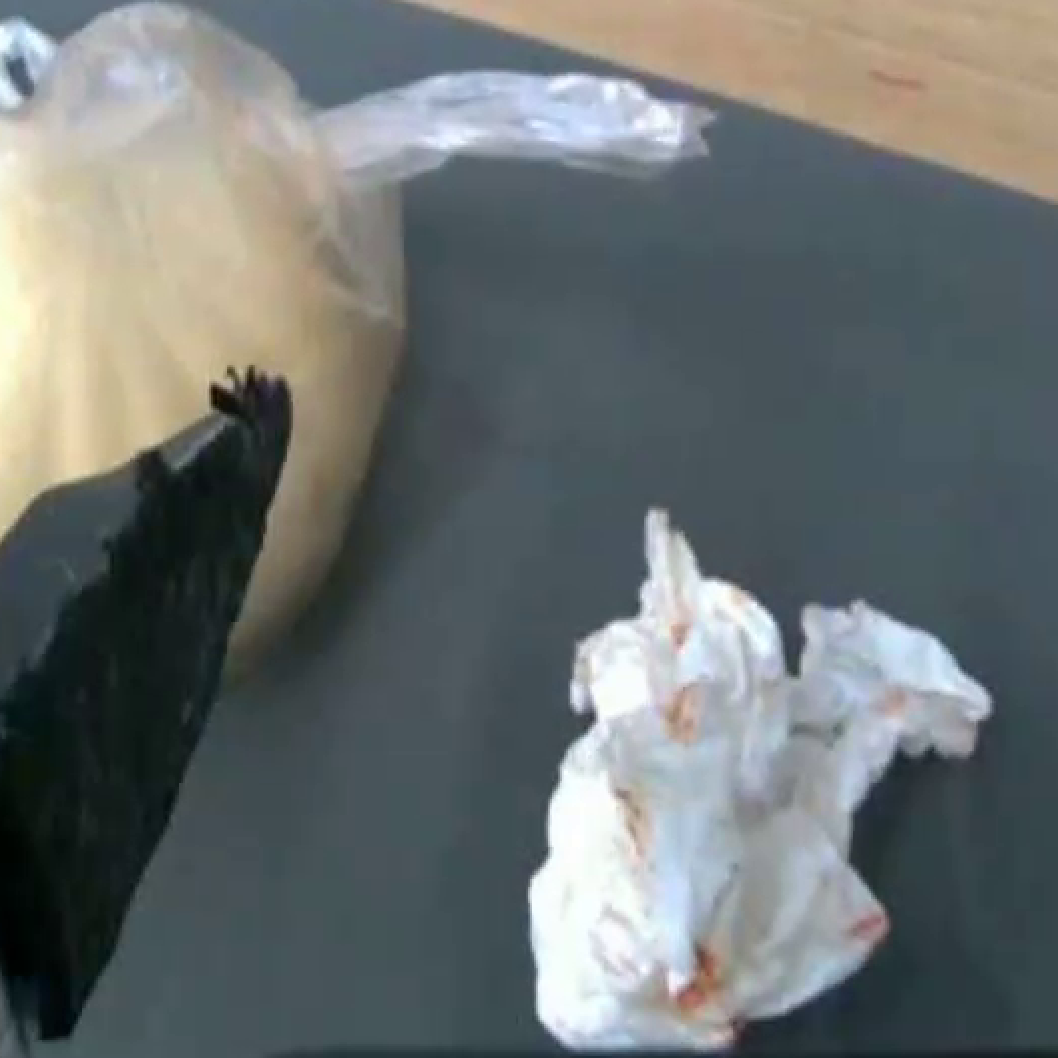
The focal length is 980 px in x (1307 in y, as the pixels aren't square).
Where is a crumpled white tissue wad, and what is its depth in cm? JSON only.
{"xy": [741, 818], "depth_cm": 11.5}
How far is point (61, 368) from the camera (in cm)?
12.8
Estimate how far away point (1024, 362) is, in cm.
18.8
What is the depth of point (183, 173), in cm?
13.7
